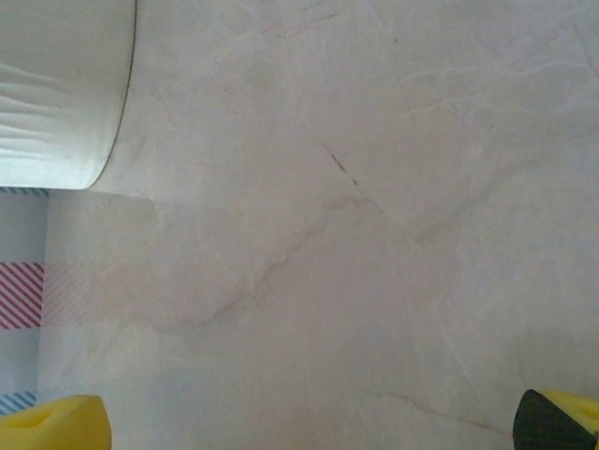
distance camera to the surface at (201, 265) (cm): 23.5
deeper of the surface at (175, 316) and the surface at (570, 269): surface at (175, 316)
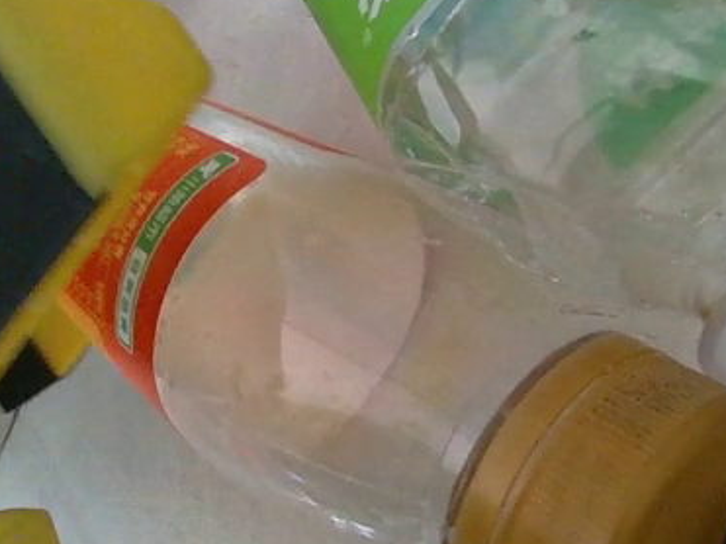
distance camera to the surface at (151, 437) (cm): 22.7
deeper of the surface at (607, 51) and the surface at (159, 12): surface at (159, 12)
